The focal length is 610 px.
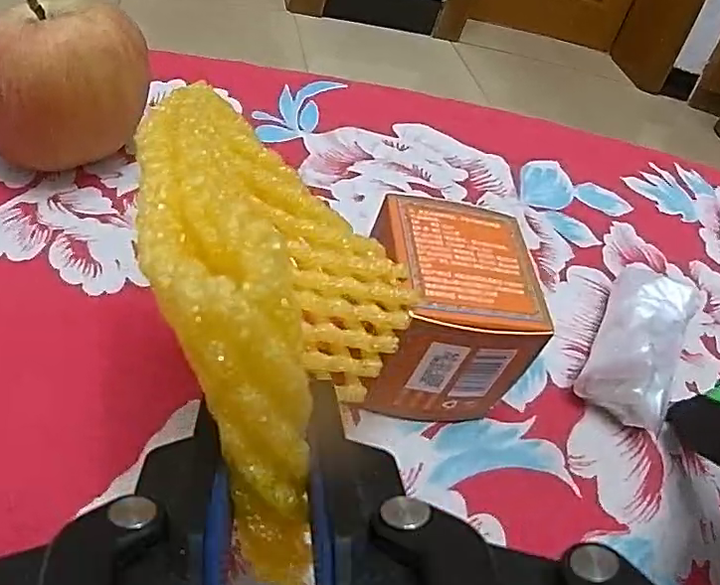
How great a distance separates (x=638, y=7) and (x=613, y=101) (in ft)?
1.75

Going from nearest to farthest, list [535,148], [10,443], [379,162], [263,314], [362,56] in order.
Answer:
[263,314] → [10,443] → [379,162] → [535,148] → [362,56]

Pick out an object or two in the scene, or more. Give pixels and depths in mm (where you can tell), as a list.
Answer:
- apple (54, 93): 171 mm
- yellow foam fruit net (226, 257)

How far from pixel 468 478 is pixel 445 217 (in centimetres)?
7.7

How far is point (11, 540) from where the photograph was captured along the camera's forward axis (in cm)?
12.2

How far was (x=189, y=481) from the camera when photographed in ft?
0.27

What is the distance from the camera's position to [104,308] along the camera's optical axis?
17.6cm

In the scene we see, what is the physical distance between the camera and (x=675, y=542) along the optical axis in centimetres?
17.6

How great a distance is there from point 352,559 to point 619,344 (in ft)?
0.50

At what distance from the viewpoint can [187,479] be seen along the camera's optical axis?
0.08m

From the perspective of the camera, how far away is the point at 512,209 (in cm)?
27.1

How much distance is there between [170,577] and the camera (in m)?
0.07

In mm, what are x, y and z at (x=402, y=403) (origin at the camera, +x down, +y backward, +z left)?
(32, -175, -13)

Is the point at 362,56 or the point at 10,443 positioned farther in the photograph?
the point at 362,56

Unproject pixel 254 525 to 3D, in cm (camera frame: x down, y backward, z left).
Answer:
(4.1, -9.9, 1.7)

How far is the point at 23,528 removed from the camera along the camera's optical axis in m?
0.12

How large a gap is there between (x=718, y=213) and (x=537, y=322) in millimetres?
262

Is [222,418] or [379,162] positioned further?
[379,162]
